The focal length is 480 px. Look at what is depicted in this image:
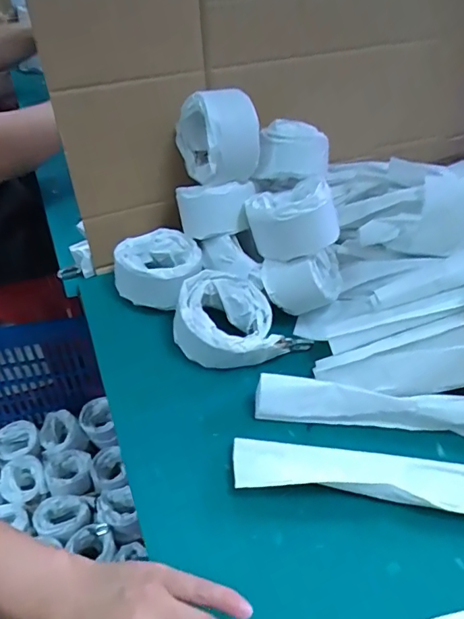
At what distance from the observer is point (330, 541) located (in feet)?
1.24

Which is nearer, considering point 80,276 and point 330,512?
point 330,512

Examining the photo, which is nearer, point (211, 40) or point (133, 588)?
point (133, 588)

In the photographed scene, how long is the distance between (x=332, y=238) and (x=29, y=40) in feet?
2.28

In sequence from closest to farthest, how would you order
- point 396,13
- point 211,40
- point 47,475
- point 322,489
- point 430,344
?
point 322,489, point 430,344, point 211,40, point 396,13, point 47,475

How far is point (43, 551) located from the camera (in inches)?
12.84

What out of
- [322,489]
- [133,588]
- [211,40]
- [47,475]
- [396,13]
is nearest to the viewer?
[133,588]

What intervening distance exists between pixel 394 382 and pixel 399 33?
1.446 ft

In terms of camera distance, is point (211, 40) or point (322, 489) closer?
point (322, 489)

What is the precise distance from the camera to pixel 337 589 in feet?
1.19

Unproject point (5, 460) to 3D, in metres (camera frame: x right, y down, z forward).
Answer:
(-0.502, 0.334, 1.056)

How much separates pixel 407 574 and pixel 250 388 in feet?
0.66

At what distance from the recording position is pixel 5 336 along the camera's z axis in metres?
0.92

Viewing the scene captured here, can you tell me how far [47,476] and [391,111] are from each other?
96.6cm

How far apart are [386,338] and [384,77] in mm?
386

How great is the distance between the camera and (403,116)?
69.6 centimetres

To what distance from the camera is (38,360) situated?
986mm

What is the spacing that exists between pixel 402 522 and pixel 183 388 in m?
0.23

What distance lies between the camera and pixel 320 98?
2.090ft

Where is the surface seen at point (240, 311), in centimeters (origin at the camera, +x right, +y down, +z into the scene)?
(0.9, 0.2, 49.5)

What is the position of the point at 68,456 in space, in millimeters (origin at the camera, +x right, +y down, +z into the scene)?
(-367, 329, 1068)

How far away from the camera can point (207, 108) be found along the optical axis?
1.467 ft

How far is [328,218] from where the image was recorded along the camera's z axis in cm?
46.3
